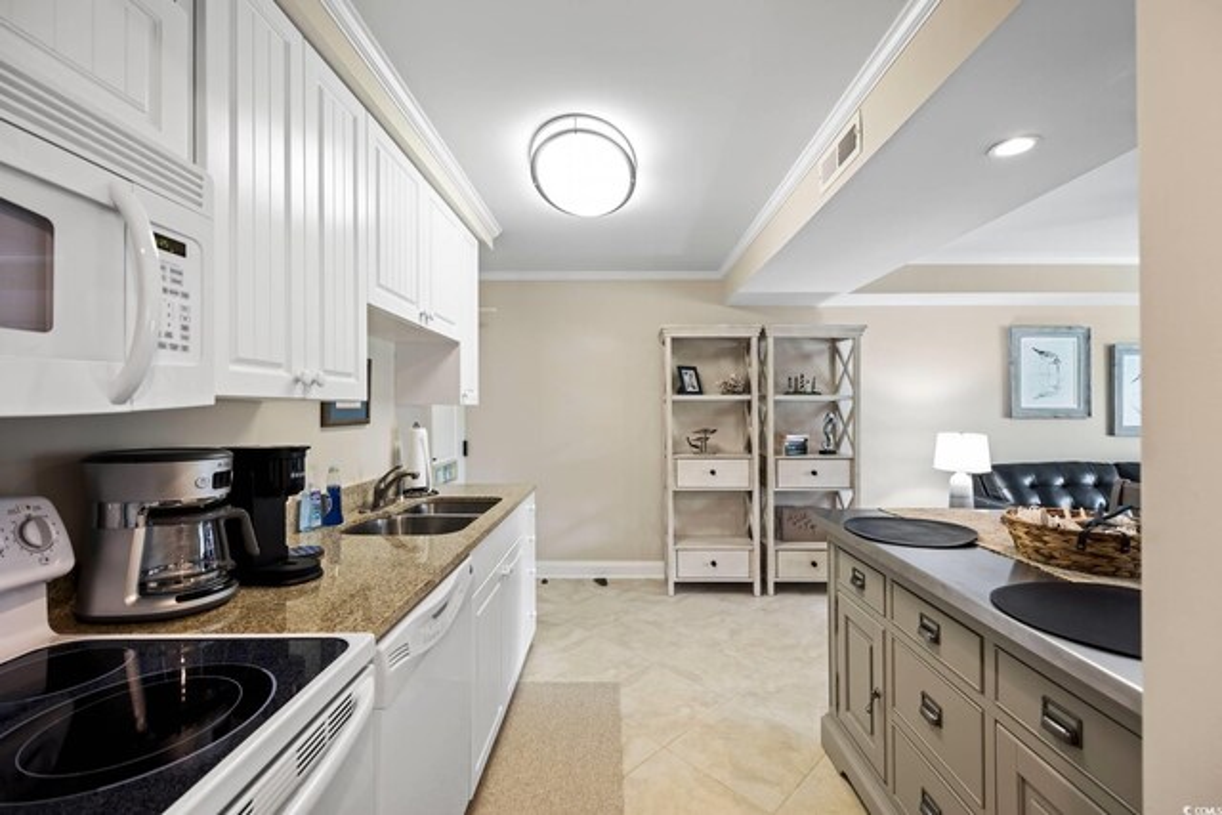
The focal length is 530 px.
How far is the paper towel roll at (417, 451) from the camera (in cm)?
274.9
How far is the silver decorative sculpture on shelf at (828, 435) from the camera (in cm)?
392.1
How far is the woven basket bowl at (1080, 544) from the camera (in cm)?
135.1
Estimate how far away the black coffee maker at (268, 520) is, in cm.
136.9
